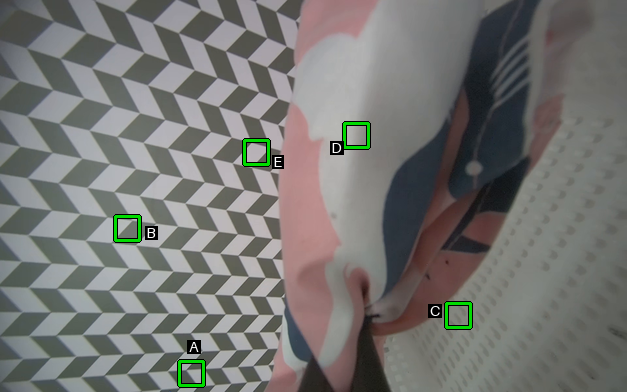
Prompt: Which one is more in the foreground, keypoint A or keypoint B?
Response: Keypoint B

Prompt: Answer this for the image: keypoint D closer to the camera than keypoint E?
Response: Yes

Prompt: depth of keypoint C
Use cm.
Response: 21.9 cm

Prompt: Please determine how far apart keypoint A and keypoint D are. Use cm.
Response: 38.1 cm

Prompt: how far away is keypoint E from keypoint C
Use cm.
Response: 26.0 cm

